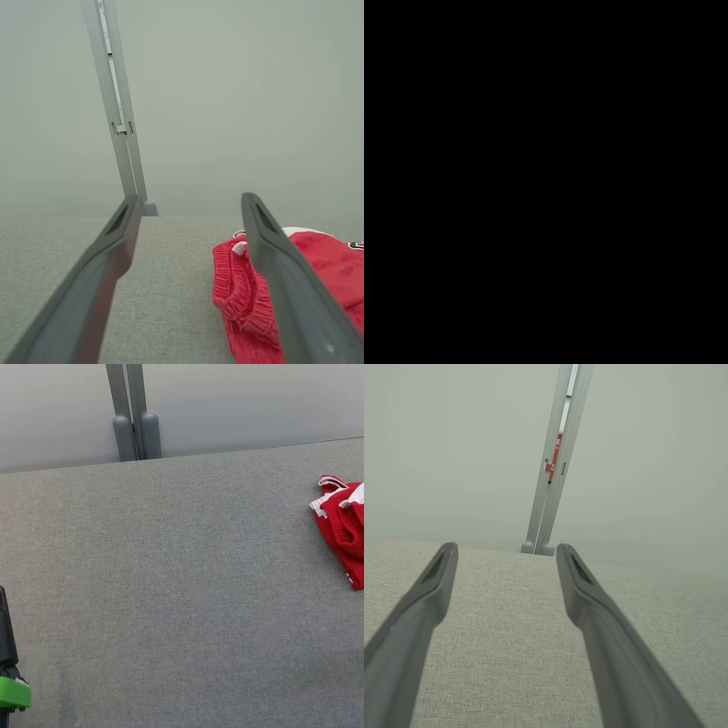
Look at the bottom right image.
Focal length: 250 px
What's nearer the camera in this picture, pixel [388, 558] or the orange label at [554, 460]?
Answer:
pixel [388, 558]
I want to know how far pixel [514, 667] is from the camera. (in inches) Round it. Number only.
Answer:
10
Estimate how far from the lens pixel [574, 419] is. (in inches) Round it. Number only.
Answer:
26
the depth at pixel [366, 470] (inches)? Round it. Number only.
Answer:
23
